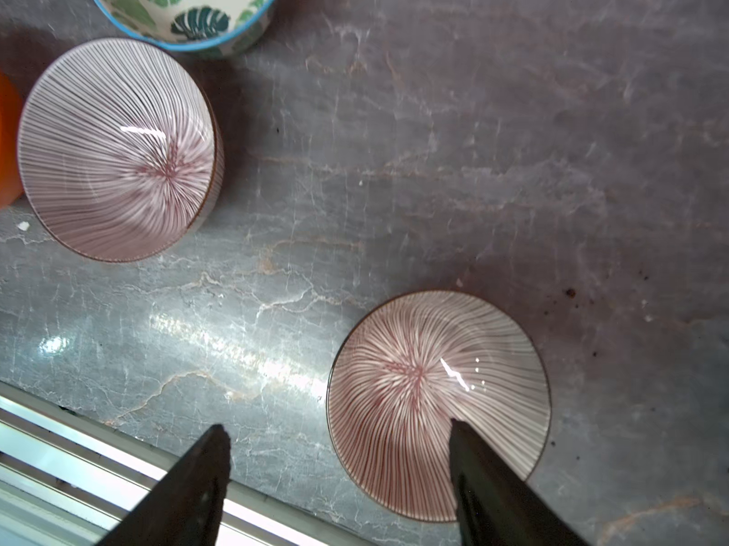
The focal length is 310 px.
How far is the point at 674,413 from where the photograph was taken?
233 mm

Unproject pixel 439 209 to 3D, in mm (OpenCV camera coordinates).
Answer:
(50, -42, 218)

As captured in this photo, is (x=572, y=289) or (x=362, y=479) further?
(x=572, y=289)

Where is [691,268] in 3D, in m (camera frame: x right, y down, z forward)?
(0.217, -0.003, 0.229)

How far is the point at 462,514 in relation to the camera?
9.0 cm

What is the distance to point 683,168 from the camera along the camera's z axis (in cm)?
22.6

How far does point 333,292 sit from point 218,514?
142mm

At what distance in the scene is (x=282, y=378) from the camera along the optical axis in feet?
0.716

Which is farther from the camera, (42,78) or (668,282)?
(668,282)

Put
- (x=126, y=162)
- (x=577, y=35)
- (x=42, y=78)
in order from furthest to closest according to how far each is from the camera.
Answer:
(x=577, y=35) → (x=126, y=162) → (x=42, y=78)

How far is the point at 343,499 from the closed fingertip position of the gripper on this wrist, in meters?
0.166

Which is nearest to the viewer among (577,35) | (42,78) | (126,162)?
(42,78)

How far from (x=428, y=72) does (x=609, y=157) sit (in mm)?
133

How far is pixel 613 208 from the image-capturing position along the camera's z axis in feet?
0.738

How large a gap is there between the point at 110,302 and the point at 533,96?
0.330 metres

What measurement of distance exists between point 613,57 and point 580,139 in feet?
0.178

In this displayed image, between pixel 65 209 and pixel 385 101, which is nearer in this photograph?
pixel 65 209

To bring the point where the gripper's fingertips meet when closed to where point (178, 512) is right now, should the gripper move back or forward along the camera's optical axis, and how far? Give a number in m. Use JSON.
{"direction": "back", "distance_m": 0.031}

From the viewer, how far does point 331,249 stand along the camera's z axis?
21.5cm

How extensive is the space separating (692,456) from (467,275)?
0.625 feet

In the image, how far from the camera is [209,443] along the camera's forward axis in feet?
0.265

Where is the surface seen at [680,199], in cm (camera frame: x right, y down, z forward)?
(20.9, -4.6, 22.7)

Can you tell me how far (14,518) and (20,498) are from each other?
0.014 meters

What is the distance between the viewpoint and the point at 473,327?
0.621ft

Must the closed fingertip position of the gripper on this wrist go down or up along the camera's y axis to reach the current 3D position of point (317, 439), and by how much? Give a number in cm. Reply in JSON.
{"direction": "down", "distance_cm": 6.4}

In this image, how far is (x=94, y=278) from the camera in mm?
207

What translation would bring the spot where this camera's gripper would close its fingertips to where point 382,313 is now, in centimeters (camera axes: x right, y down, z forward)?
(1.9, -2.8, 7.6)
